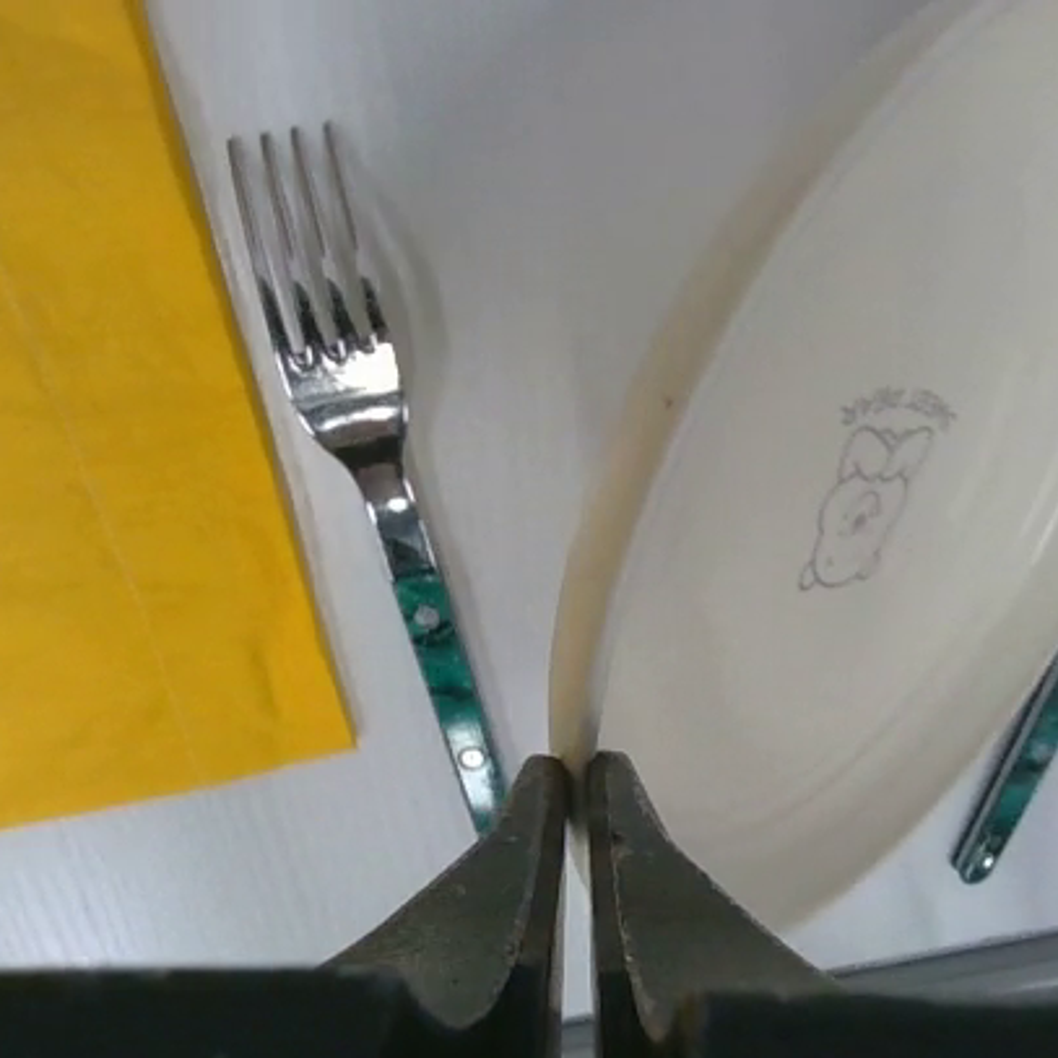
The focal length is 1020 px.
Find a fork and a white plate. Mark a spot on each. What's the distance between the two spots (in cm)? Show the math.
Fork: at (326, 323), depth ~ 21.8 cm
White plate: at (921, 370), depth ~ 18.2 cm
Difference across the image ~ 11.8 cm
Depth difference = 21.8 - 18.2 = 3.6 cm
Distance = sqrt(difference across the image**2 + depth difference**2) = sqrt(11.8**2 + 3.6**2) = 12.3 cm
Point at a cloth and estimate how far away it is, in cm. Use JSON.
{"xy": [42, 599], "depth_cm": 23.8}
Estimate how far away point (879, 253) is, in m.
0.162
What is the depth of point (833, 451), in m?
0.178
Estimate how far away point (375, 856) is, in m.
0.298
